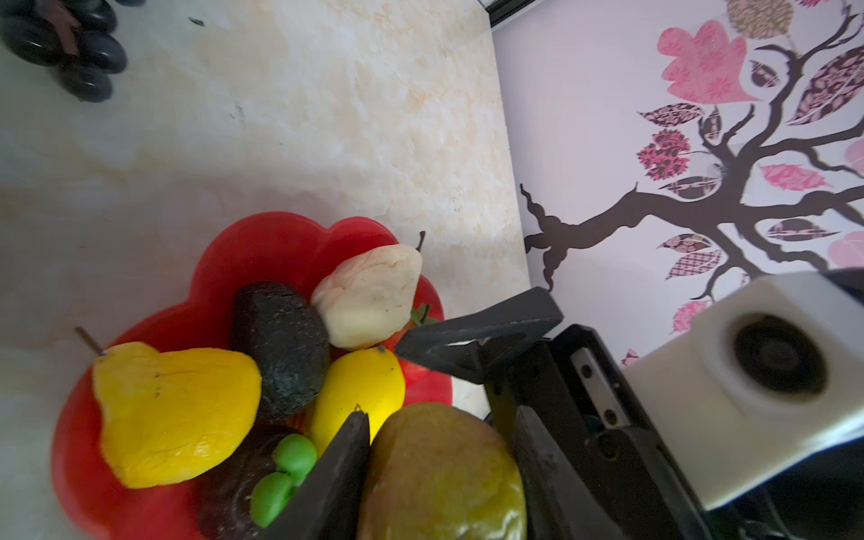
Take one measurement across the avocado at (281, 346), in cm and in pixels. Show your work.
True size ≈ 7.6 cm
Edges: (257, 282), (305, 407)
Size in the image = √((305 - 257)² + (407 - 282)²) = 134 px
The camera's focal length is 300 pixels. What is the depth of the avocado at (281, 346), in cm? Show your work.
Distance = focal length · true size / size in the image = 300 · 7.6 / 134 = 17.0 cm
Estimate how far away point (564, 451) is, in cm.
14.0
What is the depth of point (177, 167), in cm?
18.7
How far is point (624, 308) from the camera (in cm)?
62.8
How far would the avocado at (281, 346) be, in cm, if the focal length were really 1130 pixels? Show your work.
Distance = focal length · true size / size in the image = 1130 · 7.6 / 134 = 64.1 cm
